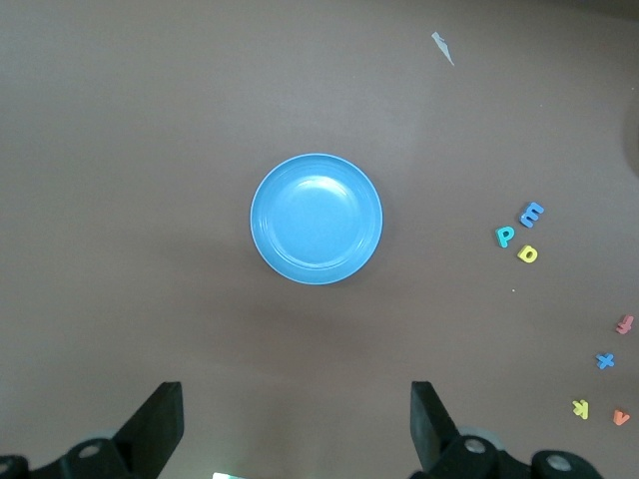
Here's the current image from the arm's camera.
camera distance: point (150,116) less than point (154,427)? Reply YES or NO.
NO
How far away from the viewer does point (197,340) sit? Tell me briefly.
The distance from the camera to point (197,340) is 63.6 centimetres.
Estimate the distance from the camera to point (40,246). Tell me briefly.
Measured from the camera, point (40,246) is 60.4 centimetres away.
From the camera, how far is point (63,248)? Tell me briefly.
From the lens, point (63,248) is about 60.5 centimetres away.
How far back from the lens is point (470,188)? Tell me briefly.
The depth at point (470,188) is 59.9 centimetres.
Are the camera and point (20,229) less than 30 centimetres apart? Reply YES or NO.
NO
I need the actual distance from point (150,116) to point (197,340), not the on-screen one. Use a full sentence.
Measured point to point, point (150,116) and point (197,340) are 35.9 centimetres apart.
Point (20,229) and point (154,427): distance? Tell me briefly.
The distance of point (20,229) from point (154,427) is about 63.7 centimetres.
